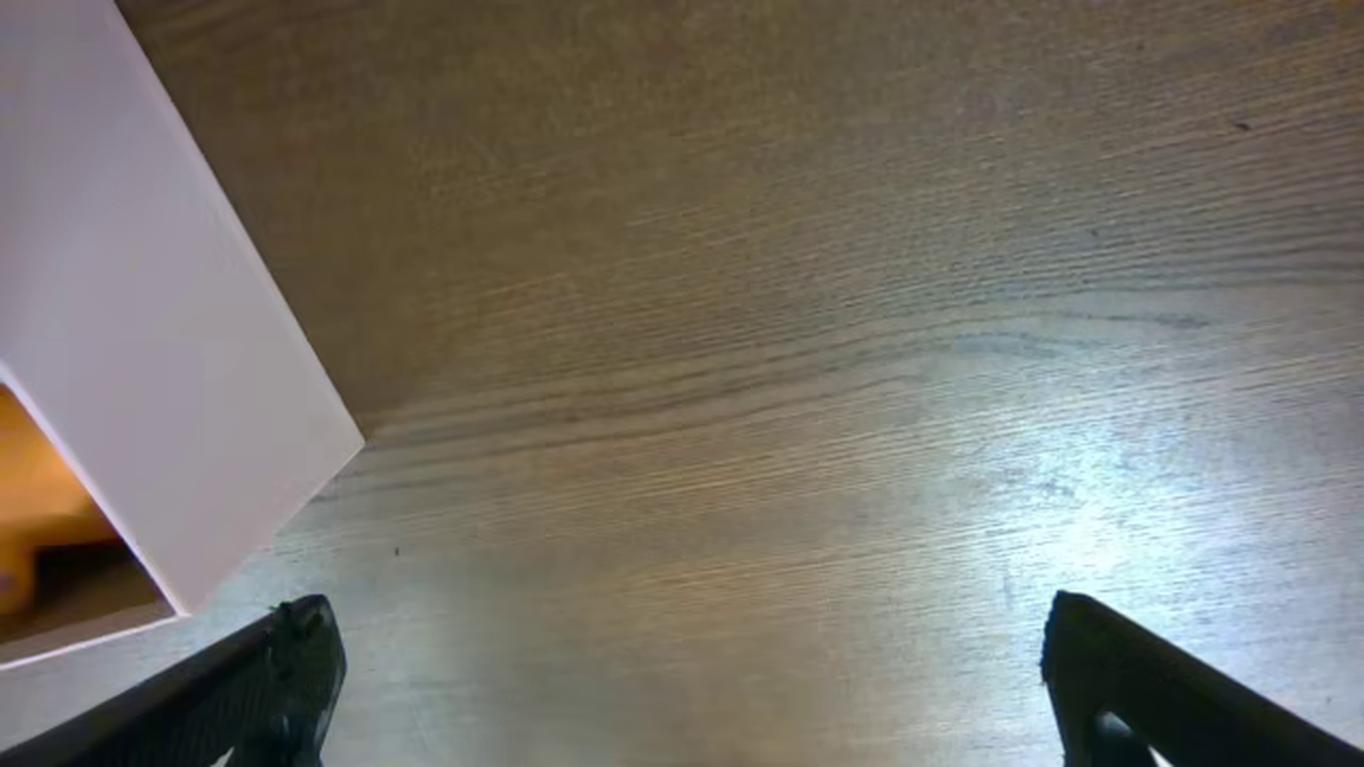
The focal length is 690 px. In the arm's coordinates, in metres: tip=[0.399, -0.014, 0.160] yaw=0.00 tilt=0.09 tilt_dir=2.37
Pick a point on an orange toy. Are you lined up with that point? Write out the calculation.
Orange toy: pixel (50, 512)
Spot straight below the gripper: (707, 309)
Gap right in the image ≈ -0.223 m
Gap up in the image ≈ -0.061 m
Image right, in the arm's axes = (cos(yaw), sin(yaw)) = (cos(0.00), sin(0.00)) = (1.000, 0.000)
Image up, in the arm's axes = (-sin(yaw), cos(yaw)) = (0.000, 1.000)
Move = gap right × image right + gap up × image up = -0.223 × (1.000, 0.000) + (-0.061) × (0.000, 1.000) = (-0.223, -0.061) m
New position = tip + move = (0.399, -0.014) + (-0.223, -0.061) = (0.176, -0.075) m
Distance to move = √((-0.223)² + (-0.061)²) = 0.231 m
Lined up (within 0.02 m)? 0.231 ≥ 0.02, so no
